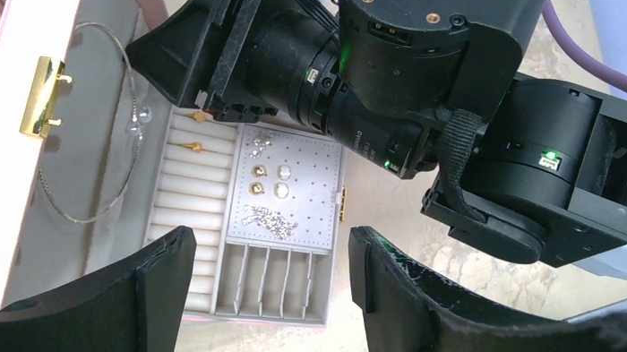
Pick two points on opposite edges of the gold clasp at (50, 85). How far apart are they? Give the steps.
Real size ~ 3.2 cm
Edges: (37, 136), (58, 59)
Size in pixels = sqrt((58 - 37)**2 + (136 - 59)**2) = 80 px
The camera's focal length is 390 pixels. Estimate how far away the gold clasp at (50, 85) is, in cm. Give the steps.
Distance = focal length * real size / size in pixels = 390 * 3.2 / 80 = 15.6 cm
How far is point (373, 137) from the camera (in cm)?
19.4
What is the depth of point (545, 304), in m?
0.532
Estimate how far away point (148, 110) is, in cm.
29.7
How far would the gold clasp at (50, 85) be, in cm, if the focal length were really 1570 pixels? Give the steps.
Distance = focal length * real size / size in pixels = 1570 * 3.2 / 80 = 62.8 cm
